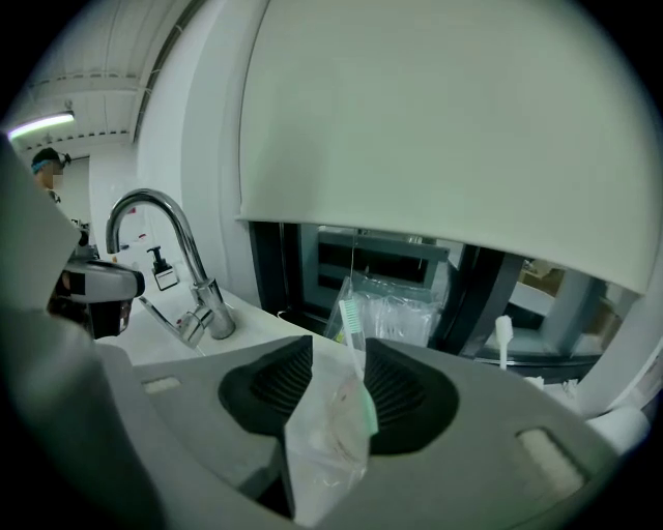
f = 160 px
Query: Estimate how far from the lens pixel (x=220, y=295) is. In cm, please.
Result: 22.7 centimetres.
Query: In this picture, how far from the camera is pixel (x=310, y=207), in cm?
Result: 35.6 centimetres.
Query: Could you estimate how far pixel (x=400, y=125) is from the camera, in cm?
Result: 22.2 centimetres.
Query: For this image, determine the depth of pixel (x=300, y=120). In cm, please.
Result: 29.3 centimetres.
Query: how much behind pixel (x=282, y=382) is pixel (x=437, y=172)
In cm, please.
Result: 15.8 centimetres.
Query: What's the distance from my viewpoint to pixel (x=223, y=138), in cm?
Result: 35.4 centimetres.
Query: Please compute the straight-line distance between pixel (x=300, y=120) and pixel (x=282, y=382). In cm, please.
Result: 46.3 centimetres.
